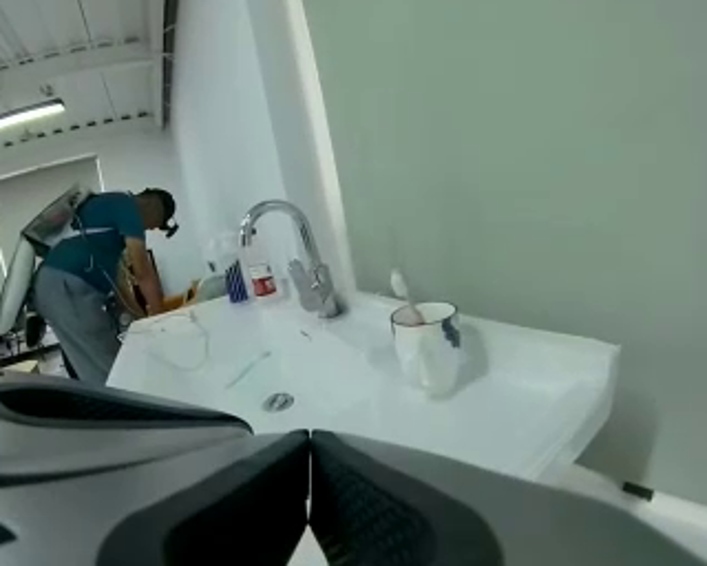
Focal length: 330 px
Input: Compute the depth of the surface at (365, 310) in camera coordinates. Measure in cm.
Output: 63.5 cm
Input: What distance separates the surface at (577, 374) from the camera? Measure in cm.
Output: 30.2 cm
Input: Answer this for the image: the surface at (157, 443) closer to the camera than the surface at (473, 381)? Yes or no?
Output: yes
Input: Estimate the true distance between the surface at (325, 29) and the surface at (363, 361). Measure in cm.
Output: 87.3 cm
